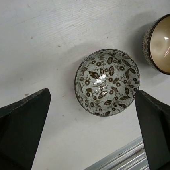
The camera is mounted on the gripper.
In reality, the leaf-patterned bowl located at [107, 82] is 116mm wide.
